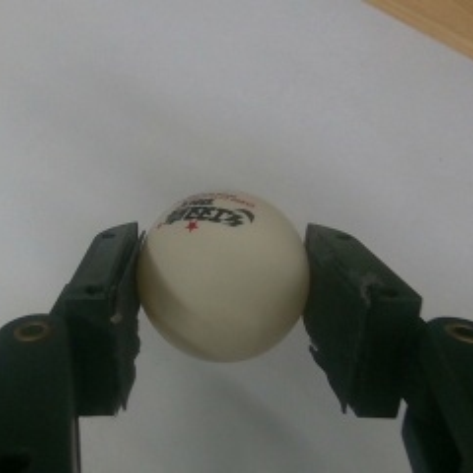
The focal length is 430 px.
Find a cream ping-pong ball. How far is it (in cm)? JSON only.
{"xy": [223, 270], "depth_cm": 7.8}
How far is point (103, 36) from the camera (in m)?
0.23
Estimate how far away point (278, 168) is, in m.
0.20
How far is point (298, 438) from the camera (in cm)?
16.5
